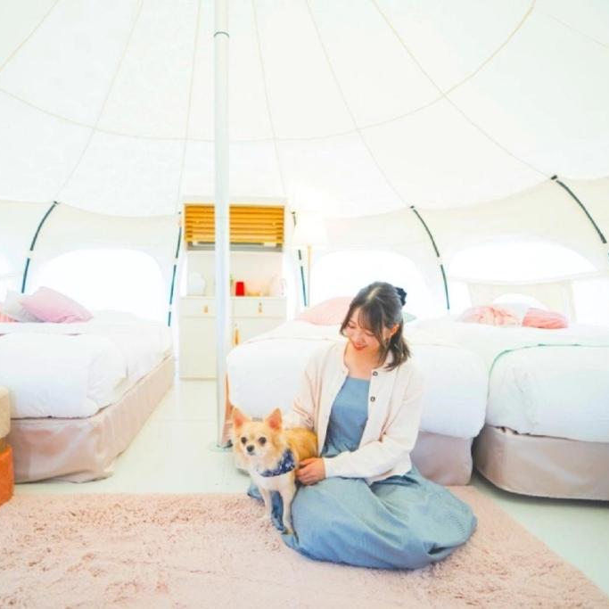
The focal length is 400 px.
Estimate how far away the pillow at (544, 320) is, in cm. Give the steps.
Edges: (523, 318), (567, 323)
Real size ≈ 36.1 cm
Size in pixels = √((567 - 523)² + (323 - 318)²) = 44 px
Depth = focal length × real size / size in pixels = 400 × 36.1 / 44 = 328.2 cm
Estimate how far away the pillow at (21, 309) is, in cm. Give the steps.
Edges: (9, 291), (38, 322)
Real size ≈ 34.9 cm
Size in pixels = √((38 - 9)² + (322 - 291)²) = 42 px
Depth = focal length × real size / size in pixels = 400 × 34.9 / 42 = 332.4 cm
